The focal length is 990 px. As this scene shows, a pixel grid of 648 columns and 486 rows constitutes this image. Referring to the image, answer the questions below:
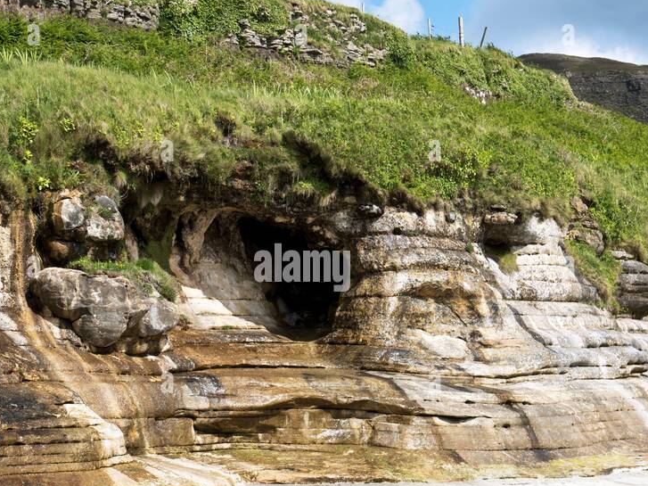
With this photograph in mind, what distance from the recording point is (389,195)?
16.5 metres

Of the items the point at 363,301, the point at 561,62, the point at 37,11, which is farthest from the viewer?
the point at 561,62

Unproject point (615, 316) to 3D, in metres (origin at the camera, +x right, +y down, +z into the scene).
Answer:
(5.82, 1.47, 19.92)

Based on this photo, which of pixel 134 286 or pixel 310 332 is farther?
pixel 310 332

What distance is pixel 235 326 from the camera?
1624cm

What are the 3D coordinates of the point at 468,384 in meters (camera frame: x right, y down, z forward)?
(2.16, 2.12, 14.82)

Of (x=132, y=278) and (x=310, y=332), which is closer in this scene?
(x=132, y=278)

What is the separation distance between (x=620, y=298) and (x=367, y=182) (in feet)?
23.7

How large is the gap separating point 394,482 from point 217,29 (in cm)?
1777

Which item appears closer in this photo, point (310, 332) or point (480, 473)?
point (480, 473)

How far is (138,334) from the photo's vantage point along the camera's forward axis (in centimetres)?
1348

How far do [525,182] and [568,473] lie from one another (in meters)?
6.46

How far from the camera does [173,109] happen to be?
52.6 feet

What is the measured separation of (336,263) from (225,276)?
1.93 meters

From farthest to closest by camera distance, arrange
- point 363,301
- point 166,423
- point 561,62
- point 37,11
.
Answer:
point 561,62
point 37,11
point 363,301
point 166,423

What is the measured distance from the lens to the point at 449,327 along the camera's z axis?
15821mm

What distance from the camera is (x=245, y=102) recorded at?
56.4 ft

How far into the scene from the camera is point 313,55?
28939 millimetres

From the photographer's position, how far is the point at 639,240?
21408mm

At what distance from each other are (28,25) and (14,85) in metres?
7.73

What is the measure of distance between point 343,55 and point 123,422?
761 inches

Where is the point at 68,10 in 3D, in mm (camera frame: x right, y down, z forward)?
(-6357, -5761, 24979)

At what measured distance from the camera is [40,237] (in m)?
13.7
